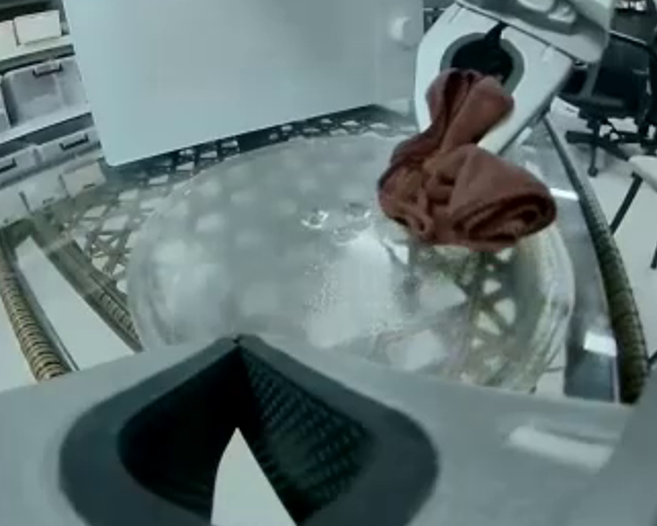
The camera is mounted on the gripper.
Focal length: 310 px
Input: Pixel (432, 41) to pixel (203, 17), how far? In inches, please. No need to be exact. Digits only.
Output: 9
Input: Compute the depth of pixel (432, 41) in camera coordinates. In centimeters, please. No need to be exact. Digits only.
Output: 19
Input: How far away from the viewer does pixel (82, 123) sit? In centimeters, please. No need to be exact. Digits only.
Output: 127
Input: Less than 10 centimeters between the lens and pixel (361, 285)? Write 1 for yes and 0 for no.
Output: 0
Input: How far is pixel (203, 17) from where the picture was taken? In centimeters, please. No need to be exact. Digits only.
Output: 23
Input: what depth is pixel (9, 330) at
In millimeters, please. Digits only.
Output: 800
